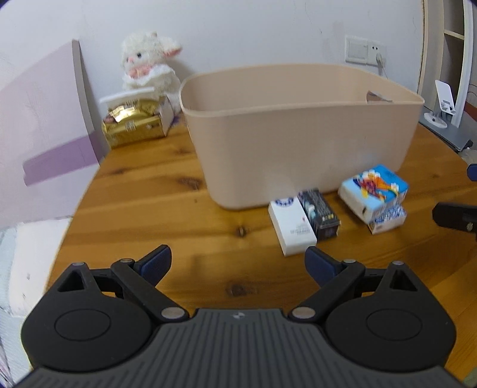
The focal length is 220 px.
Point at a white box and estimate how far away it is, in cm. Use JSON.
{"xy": [290, 223], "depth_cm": 21.1}
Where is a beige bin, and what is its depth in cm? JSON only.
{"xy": [274, 131], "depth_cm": 17.6}
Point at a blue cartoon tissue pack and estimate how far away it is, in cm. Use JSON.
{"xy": [376, 190], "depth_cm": 19.1}
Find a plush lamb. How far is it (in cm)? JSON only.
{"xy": [146, 53], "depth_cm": 40.6}
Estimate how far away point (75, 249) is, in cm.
22.5
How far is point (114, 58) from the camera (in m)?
0.470
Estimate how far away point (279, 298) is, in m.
0.170
